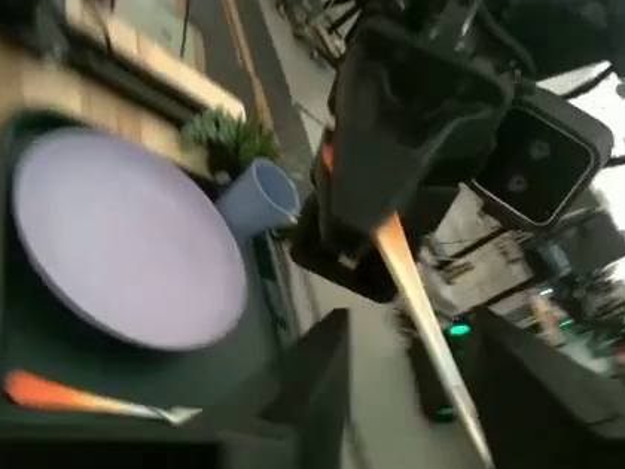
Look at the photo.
Question: Give the pixel coordinates of the blue cup. If it isn't there, say "can't see it".
Answer: x=261, y=197

Question: i need the depth for pixel x=465, y=247
Answer: 3238 millimetres

Question: So how far away from us is pixel x=27, y=256 in this picture?
Answer: 443 millimetres

